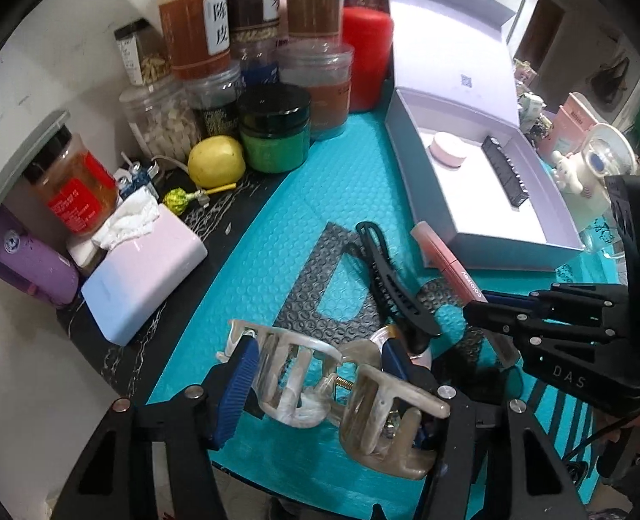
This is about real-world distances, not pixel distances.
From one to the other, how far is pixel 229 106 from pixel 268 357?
0.230 meters

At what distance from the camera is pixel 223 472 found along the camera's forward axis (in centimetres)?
13.5

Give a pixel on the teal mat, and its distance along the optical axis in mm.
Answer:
(340,190), 255 mm

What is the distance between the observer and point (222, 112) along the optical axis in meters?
0.213

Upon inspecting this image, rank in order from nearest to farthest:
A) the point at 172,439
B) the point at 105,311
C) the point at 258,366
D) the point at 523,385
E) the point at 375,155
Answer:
the point at 172,439, the point at 258,366, the point at 105,311, the point at 523,385, the point at 375,155

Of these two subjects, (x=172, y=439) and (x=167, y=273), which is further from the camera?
(x=167, y=273)

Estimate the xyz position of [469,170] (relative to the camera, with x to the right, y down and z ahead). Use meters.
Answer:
(0.198, -0.121, 0.290)

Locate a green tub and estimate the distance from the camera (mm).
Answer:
(274, 127), 212 mm

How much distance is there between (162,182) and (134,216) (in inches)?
2.80

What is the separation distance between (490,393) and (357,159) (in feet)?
0.914

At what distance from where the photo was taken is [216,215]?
0.237 metres

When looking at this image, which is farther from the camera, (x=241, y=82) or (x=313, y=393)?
(x=241, y=82)

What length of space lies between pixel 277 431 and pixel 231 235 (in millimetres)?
171

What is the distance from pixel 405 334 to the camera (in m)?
0.178

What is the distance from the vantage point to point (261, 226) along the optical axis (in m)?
0.231

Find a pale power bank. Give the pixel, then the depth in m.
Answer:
[141, 279], 0.171 m

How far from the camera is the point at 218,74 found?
181mm

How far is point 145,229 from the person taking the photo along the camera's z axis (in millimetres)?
188

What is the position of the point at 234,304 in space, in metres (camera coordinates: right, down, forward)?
(-0.068, 0.035, 0.197)

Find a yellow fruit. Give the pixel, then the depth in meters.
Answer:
[215,160], 0.213 meters

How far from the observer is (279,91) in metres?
0.219
